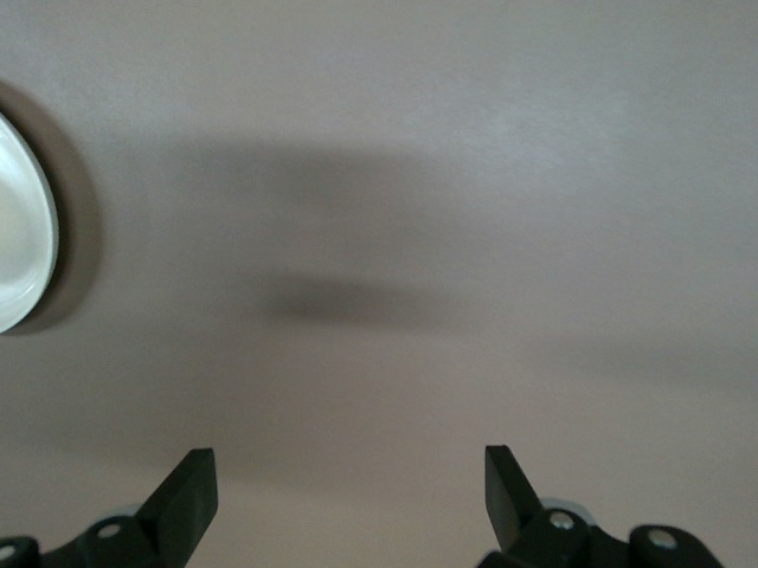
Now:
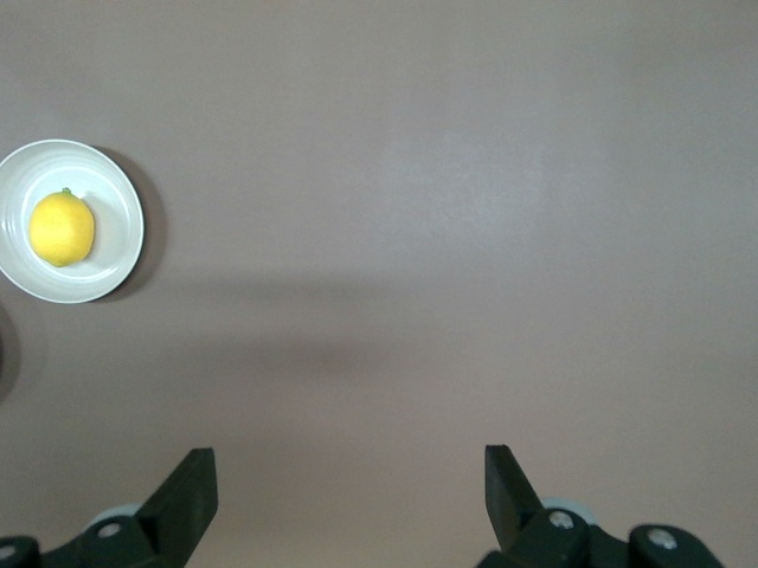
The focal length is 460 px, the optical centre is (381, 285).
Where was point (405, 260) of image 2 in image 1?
[508, 328]
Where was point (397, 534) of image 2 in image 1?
out of view
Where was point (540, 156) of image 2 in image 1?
out of view
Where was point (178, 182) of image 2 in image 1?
[114, 152]
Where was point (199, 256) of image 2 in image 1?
[153, 283]
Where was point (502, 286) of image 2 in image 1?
[671, 388]
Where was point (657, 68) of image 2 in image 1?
out of view
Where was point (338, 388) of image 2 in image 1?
[369, 504]
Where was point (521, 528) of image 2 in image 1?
on the gripper
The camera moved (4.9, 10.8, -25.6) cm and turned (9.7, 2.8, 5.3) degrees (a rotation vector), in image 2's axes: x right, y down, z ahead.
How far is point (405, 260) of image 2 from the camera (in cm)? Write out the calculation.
In image 1: (508, 328)
Lens distortion: small
With the camera's turn undone = (508, 328) rotated by (-9.7, -2.8, -5.3) degrees = (494, 396)
Shift in y = 396 - 260 = 136 px
Pixels from centre = 396 - 285 = 111 px
Depth = (focal length * move down - pixels from centre * move ahead) / shift = (460 * 10.8 - 111 * (-25.6)) / 136 = (4968 - (-2841.6)) / 136 = 7809.6 / 136 = 57.4 cm
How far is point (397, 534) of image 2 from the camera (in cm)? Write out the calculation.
In image 1: out of view, so can't triangulate
Estimated depth ≈ 61.9 cm
